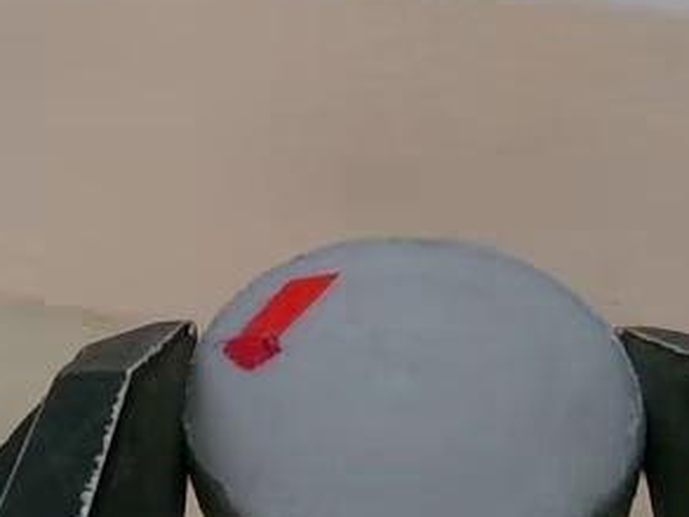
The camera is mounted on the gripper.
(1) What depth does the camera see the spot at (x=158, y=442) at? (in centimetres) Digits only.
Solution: 8.4
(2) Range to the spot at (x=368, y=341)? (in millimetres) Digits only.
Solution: 94
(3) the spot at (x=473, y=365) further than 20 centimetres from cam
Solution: No
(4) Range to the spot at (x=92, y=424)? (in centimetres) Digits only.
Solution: 7.1
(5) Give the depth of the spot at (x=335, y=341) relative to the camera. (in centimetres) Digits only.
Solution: 9.5
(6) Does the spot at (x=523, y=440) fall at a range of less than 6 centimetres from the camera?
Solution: No
